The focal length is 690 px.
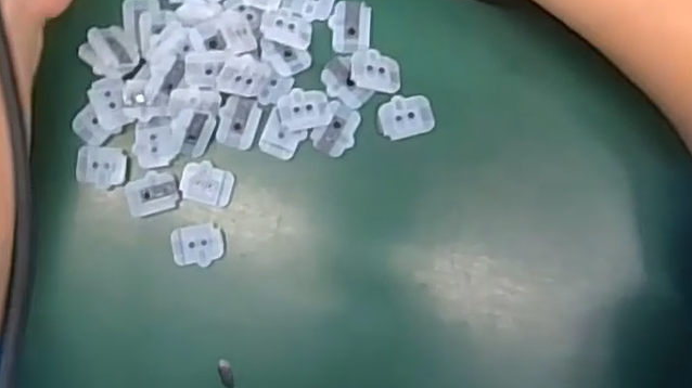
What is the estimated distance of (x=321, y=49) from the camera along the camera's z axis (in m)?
0.29

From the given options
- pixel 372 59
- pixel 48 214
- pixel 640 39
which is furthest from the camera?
pixel 48 214

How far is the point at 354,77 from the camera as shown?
0.28 meters

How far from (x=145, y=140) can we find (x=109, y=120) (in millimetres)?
17

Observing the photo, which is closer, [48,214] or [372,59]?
[372,59]

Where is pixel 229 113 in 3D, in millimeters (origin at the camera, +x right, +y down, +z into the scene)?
(-49, -34, 286)

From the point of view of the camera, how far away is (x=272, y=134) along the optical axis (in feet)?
0.94

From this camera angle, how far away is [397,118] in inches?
11.28

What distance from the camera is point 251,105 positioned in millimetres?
287

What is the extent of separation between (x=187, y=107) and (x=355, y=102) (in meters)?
0.07

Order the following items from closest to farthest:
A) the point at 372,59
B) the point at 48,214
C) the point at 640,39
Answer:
1. the point at 640,39
2. the point at 372,59
3. the point at 48,214

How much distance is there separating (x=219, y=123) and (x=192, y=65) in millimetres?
28

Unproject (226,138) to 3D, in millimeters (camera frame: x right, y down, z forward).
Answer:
(-51, -23, 286)

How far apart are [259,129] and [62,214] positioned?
112 mm

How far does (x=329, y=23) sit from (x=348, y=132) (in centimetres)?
4.7

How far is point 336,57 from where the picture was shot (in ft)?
0.94

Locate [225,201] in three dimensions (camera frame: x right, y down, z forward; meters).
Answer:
(-0.051, 0.003, 0.286)

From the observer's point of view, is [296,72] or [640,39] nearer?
[640,39]

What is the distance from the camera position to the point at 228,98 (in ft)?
0.94

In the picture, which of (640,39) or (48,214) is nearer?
(640,39)

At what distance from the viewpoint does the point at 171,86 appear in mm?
275

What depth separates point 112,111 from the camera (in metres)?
0.28

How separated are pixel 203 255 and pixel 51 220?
0.287 feet
